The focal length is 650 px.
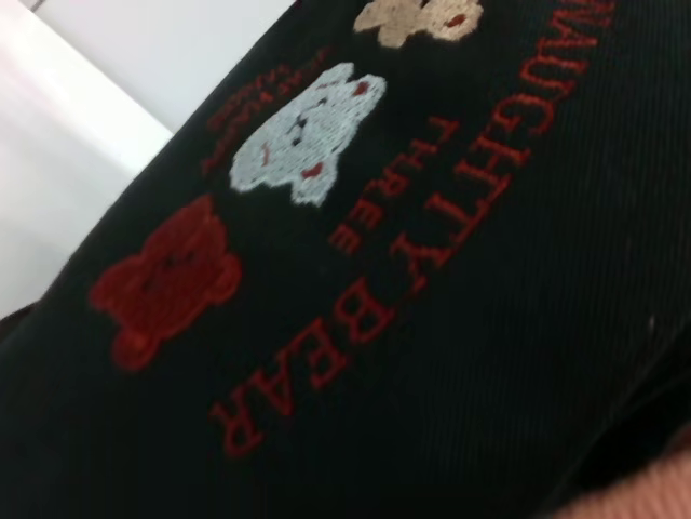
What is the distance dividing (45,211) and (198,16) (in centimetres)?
24.9

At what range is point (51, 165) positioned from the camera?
0.50 m

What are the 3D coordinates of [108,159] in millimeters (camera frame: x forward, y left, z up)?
(512, 190, 79)

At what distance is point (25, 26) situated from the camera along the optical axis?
0.53m

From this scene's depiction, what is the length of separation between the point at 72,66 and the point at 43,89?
9.1 cm

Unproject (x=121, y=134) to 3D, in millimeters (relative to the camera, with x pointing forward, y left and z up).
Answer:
(540, 190, 104)

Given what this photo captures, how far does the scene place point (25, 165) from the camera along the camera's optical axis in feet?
1.61

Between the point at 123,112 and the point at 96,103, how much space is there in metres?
0.04

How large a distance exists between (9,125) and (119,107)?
12.1 centimetres

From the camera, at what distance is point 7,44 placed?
47.4cm

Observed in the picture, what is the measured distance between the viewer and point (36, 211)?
50.9cm

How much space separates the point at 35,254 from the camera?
52.4 cm

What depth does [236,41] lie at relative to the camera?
0.66 m

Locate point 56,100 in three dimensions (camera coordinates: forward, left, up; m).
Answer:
(0.483, 0.217, 0.118)

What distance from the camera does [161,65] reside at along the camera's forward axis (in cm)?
64.8

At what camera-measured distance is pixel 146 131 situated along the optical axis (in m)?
0.60

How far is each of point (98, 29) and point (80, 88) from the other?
0.364 ft
